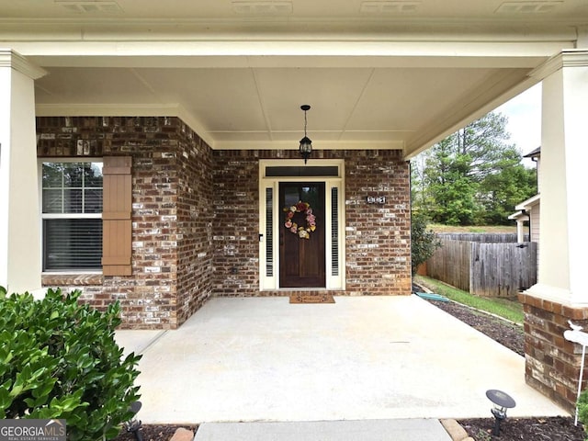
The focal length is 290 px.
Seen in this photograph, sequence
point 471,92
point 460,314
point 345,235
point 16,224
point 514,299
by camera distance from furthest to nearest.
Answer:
point 514,299
point 345,235
point 460,314
point 471,92
point 16,224

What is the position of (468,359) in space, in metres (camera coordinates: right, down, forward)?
(1.65, 1.32, 2.75)

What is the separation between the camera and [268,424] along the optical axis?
187 centimetres

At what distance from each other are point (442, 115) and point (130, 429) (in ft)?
15.0

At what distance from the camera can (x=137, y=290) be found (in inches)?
145

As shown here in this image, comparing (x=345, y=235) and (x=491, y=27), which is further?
(x=345, y=235)

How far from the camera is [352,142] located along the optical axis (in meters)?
5.21

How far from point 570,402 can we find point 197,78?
4036mm

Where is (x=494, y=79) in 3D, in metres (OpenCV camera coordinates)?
(2.00, -1.40, 2.90)

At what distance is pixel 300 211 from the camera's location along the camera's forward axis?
214 inches

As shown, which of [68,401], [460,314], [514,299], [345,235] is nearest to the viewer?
[68,401]

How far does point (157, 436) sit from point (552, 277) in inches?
113

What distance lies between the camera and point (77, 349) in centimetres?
132

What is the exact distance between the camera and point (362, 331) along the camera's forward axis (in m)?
3.49

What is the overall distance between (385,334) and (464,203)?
715 inches

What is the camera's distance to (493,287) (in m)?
7.48

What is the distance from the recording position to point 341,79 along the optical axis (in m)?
3.01

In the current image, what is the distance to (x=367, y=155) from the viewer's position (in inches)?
208

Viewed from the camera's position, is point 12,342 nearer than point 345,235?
Yes

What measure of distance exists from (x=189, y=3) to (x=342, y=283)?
4553 mm

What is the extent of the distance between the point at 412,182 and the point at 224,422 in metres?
19.6

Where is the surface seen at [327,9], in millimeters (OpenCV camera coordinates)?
(228, -1433, 1979)

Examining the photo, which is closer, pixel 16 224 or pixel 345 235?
pixel 16 224
